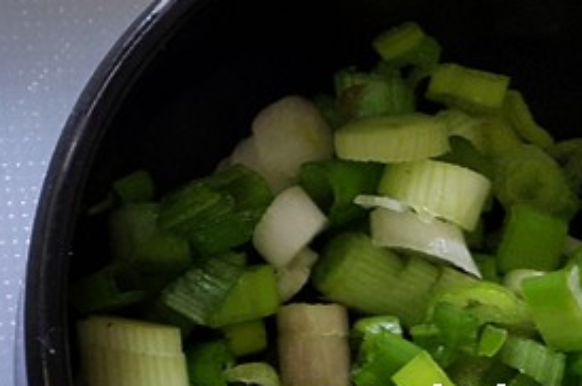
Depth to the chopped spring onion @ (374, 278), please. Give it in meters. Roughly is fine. Looks like 0.24 meters.
